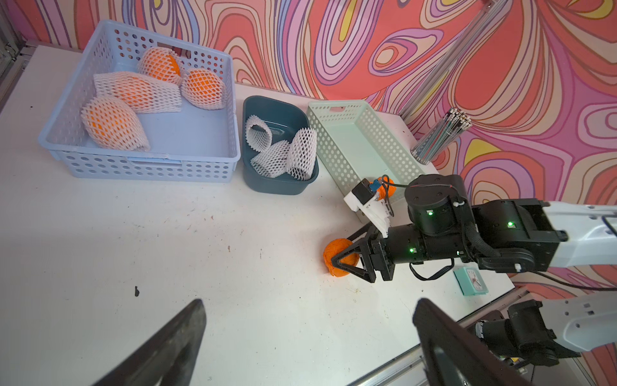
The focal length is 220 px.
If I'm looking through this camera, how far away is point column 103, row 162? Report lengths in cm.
32.6 centimetres.

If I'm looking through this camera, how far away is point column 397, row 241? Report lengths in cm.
34.3 centimetres.

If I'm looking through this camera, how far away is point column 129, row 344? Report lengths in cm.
26.9 centimetres.

